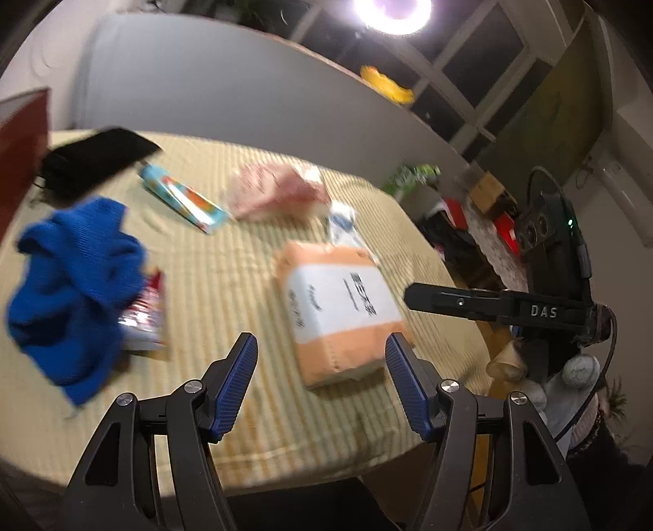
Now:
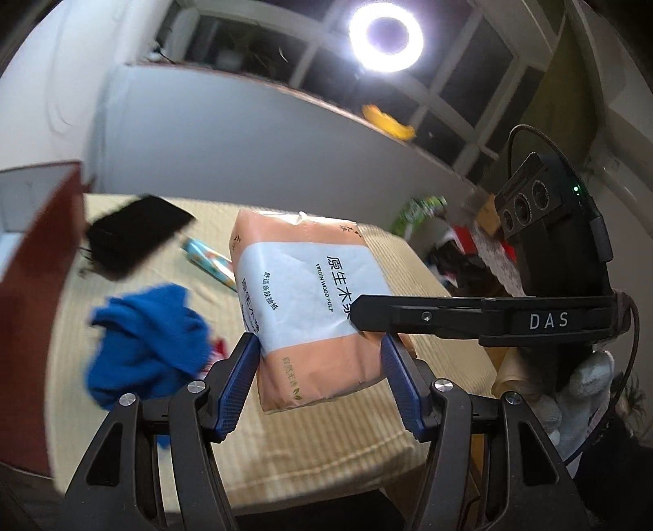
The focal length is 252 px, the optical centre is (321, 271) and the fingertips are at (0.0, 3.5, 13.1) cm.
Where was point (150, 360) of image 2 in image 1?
[64, 286]
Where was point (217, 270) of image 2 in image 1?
[172, 196]
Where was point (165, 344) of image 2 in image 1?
[81, 264]
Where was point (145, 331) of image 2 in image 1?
[62, 248]
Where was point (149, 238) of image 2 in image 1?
[107, 166]
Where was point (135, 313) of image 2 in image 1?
[57, 227]
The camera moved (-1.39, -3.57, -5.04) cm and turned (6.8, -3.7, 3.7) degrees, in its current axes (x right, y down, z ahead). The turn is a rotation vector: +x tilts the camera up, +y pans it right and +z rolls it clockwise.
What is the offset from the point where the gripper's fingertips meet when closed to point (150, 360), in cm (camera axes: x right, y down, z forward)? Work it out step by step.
Match in image 1: (64, 286)
Lens distortion: too large to triangulate
Depth by eye ≈ 14.2 cm
Right of the camera ≈ -12.4 cm
Down from the camera ≈ 6.5 cm
From the fingertips = (right, down, depth) − fingertips = (-12.4, 6.5, 14.2) − (0.0, 3.5, 13.1) = (-12.4, 3.0, 1.1) cm
Is that point where the fingertips would close? no
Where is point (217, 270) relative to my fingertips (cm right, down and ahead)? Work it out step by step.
Match in image 1: (172, 196)
Lens distortion: too large to triangulate
Depth by eye ≈ 26.7 cm
Right of the camera ≈ -11.8 cm
Down from the camera ≈ -0.1 cm
From the fingertips = (right, down, depth) − fingertips = (-11.8, -0.1, 26.7) − (0.0, 3.5, 13.1) = (-11.8, -3.6, 13.6) cm
Is that point where the fingertips would close? no
